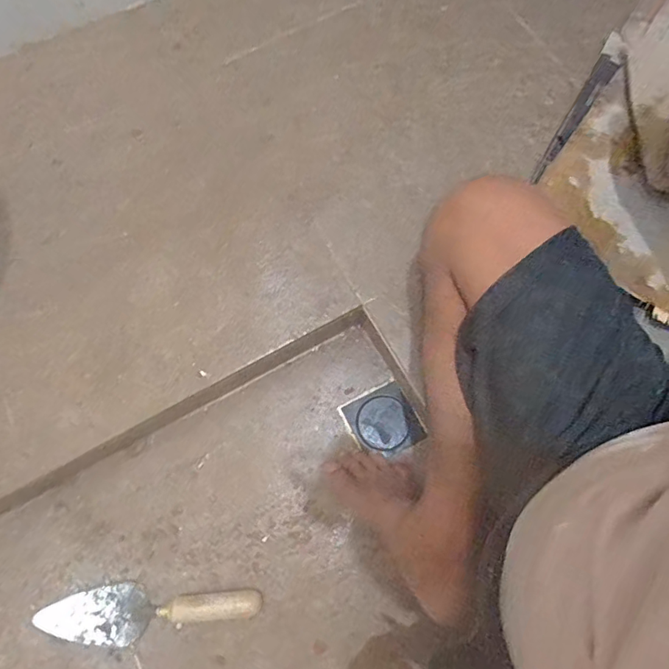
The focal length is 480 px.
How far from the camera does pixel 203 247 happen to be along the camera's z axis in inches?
27.88

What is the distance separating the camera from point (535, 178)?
70.8 cm

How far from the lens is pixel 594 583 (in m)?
0.299

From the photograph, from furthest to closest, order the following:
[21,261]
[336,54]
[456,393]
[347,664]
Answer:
[336,54], [21,261], [347,664], [456,393]

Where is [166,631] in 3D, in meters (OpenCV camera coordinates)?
(-0.226, 0.400, 0.641)

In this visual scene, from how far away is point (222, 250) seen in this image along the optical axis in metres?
0.704

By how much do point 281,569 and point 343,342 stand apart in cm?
34.1

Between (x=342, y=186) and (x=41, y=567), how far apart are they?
694mm

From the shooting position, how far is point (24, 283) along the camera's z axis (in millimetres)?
692

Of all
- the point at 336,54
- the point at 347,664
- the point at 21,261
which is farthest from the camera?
the point at 336,54

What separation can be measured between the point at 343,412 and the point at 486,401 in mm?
282

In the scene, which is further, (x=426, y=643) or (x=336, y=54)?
(x=336, y=54)

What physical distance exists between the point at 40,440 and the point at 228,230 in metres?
0.385

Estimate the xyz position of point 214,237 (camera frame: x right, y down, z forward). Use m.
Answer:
(-0.179, -0.145, 0.713)

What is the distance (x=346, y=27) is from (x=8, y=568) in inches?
39.33

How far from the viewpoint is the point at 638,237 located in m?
0.694

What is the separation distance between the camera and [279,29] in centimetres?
82.7

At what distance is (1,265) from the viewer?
0.703m

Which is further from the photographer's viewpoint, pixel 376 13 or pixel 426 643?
pixel 376 13

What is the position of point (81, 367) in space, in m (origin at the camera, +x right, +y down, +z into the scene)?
(-0.347, 0.046, 0.653)

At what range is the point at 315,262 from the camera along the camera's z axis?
0.696 metres

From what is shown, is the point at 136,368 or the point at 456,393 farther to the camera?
the point at 136,368

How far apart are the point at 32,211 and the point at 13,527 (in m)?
0.462
